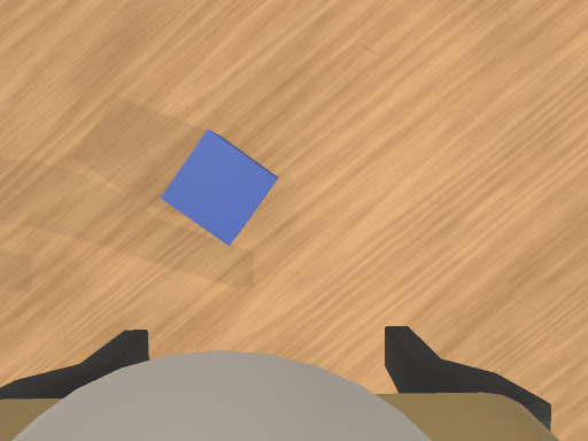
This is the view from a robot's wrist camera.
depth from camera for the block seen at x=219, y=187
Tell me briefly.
Estimated at 6.3 inches.
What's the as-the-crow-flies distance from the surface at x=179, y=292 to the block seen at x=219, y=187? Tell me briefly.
2.5 inches
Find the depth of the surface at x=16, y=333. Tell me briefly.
Maybe 7.7 inches.
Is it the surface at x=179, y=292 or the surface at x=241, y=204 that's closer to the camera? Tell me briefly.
The surface at x=241, y=204 is nearer the lens.
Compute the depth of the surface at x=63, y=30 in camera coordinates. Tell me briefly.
The surface at x=63, y=30 sits about 7.1 inches away.
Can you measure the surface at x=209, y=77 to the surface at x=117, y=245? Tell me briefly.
3.3 inches
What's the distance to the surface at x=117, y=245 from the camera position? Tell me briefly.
7.6 inches, roughly.
